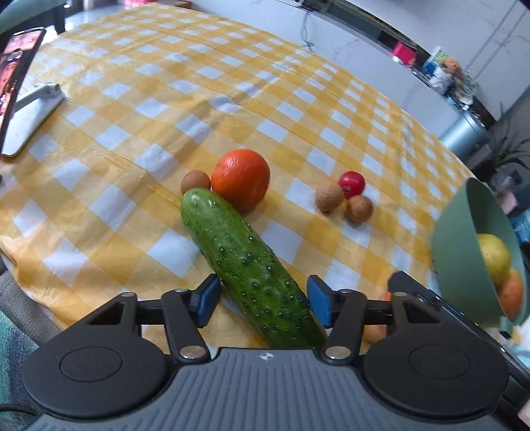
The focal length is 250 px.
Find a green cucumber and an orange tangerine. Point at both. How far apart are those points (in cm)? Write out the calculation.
Green cucumber: pixel (245, 262), depth ~ 13.4 cm
Orange tangerine: pixel (241, 179), depth ~ 16.5 cm
Difference across the image ~ 5.1 cm
Depth difference = 16.5 - 13.4 = 3.1 cm
Distance = sqrt(difference across the image**2 + depth difference**2) = sqrt(5.1**2 + 3.1**2) = 6.0 cm
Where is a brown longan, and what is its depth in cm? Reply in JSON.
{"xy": [195, 181], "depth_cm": 17.8}
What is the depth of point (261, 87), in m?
0.299
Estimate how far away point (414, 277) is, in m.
0.226
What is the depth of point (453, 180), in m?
0.376
